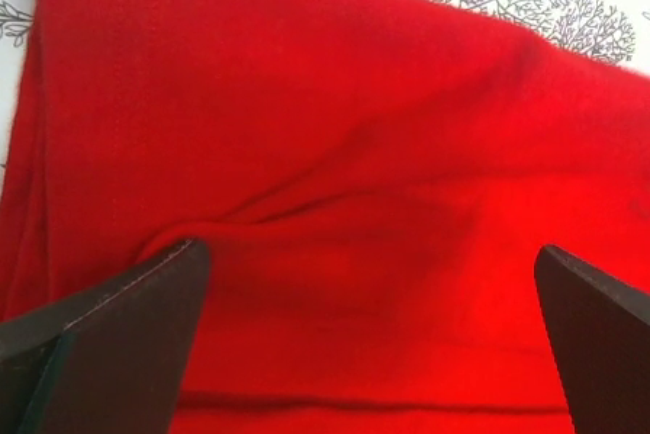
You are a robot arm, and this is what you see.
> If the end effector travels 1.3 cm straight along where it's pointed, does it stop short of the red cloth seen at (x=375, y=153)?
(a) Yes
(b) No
(a)
